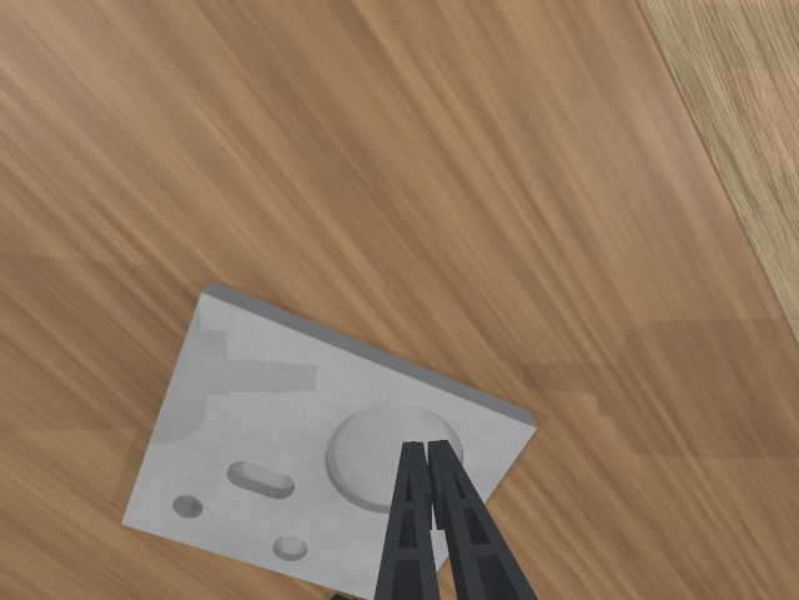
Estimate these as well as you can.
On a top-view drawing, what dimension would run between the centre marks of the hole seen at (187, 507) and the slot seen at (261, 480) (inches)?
1.3

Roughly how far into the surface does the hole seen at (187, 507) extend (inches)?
0.3

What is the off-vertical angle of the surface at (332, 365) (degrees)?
90

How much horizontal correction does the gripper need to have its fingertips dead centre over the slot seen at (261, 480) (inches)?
3.1

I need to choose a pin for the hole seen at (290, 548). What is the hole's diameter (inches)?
0.6

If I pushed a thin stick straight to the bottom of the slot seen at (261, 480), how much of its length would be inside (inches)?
0.2

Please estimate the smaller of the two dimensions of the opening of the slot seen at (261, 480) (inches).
0.5

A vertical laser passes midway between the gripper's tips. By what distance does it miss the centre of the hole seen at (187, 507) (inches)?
4.4

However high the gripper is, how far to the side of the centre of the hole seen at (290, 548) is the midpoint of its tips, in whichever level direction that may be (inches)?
4.0

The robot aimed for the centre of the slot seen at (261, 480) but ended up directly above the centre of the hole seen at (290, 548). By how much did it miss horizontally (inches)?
1.5

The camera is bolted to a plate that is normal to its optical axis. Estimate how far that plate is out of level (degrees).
22

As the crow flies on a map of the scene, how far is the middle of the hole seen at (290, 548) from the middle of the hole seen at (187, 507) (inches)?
1.8

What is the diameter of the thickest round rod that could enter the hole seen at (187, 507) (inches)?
0.5

